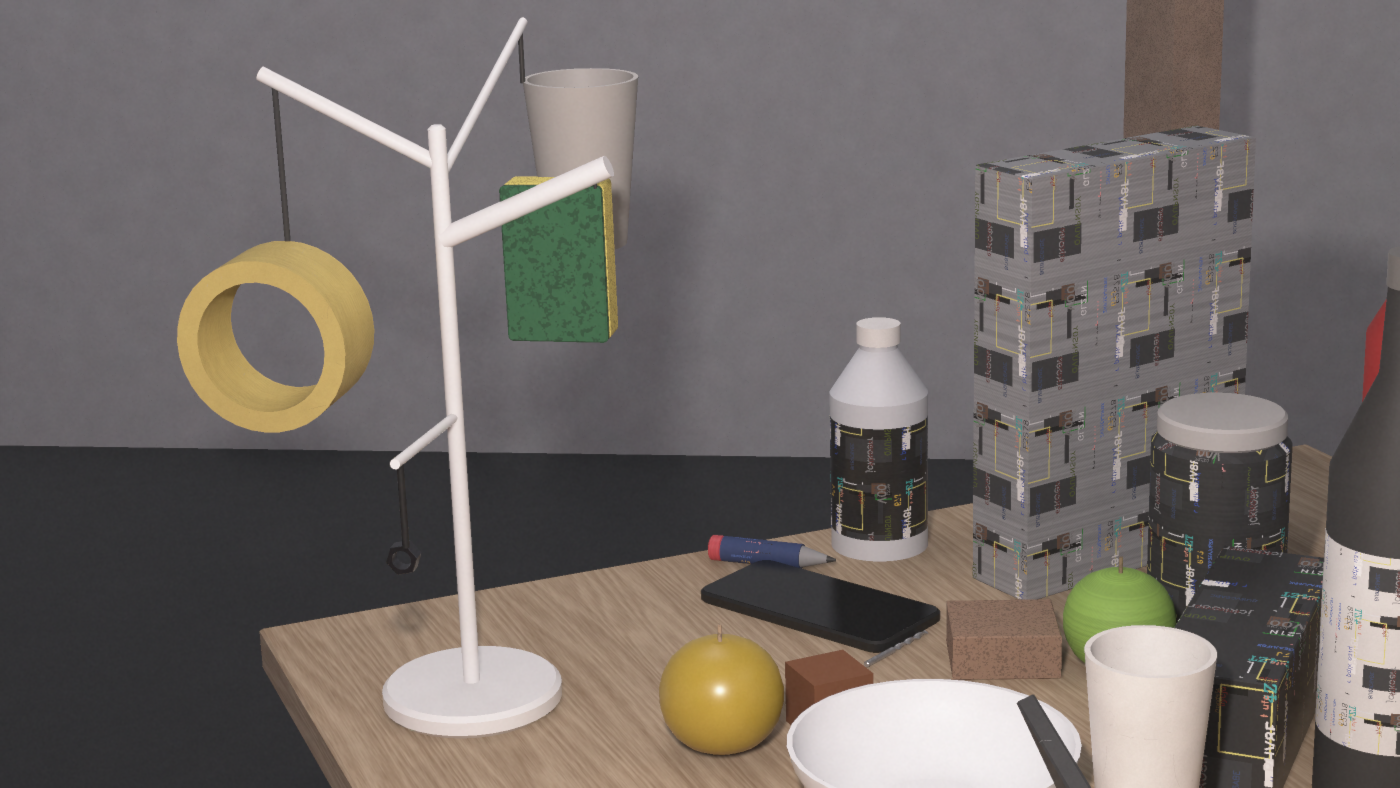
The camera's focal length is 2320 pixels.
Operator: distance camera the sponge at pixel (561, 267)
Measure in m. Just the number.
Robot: 1.31
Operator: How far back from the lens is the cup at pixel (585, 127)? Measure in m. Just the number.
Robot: 1.45
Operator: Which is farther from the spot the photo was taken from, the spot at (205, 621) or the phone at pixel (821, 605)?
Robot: spot at (205, 621)
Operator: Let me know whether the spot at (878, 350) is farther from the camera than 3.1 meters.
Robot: nope
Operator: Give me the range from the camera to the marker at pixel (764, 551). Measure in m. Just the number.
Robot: 1.59
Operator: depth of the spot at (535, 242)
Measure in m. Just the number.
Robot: 1.31
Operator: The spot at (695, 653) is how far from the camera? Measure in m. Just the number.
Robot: 1.31
